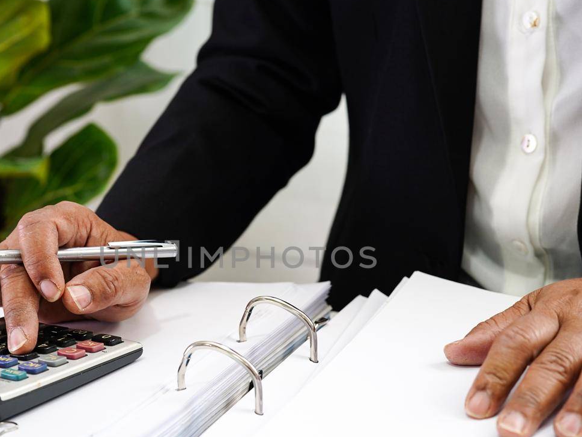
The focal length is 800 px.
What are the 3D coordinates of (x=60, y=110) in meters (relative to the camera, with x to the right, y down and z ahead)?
(-0.44, -0.21, 1.52)

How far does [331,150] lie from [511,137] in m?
0.76

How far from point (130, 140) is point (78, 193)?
0.98ft

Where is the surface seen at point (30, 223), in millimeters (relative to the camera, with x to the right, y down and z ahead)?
(-233, 5, 704)

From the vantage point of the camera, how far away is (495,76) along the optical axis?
88 centimetres

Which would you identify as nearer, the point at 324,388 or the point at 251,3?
the point at 324,388

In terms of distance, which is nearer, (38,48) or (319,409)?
(319,409)

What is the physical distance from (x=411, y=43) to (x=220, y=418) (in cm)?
49

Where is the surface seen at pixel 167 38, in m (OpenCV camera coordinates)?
(-0.27, -0.39, 1.73)

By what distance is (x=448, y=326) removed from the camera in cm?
67

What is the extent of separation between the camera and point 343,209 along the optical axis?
1.07 metres

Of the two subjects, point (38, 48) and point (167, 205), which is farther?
point (38, 48)

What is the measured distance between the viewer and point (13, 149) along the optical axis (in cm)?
159

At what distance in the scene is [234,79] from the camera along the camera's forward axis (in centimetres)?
99

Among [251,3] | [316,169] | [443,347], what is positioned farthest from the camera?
[316,169]

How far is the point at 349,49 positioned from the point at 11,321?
0.54 m

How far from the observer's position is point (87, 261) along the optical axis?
78cm

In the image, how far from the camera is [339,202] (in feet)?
3.67

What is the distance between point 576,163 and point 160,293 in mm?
451

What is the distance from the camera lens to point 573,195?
849 millimetres

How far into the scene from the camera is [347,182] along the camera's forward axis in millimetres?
1087

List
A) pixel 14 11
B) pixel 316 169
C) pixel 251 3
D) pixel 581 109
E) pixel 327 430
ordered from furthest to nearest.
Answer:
pixel 316 169
pixel 14 11
pixel 251 3
pixel 581 109
pixel 327 430

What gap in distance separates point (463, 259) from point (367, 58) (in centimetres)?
26
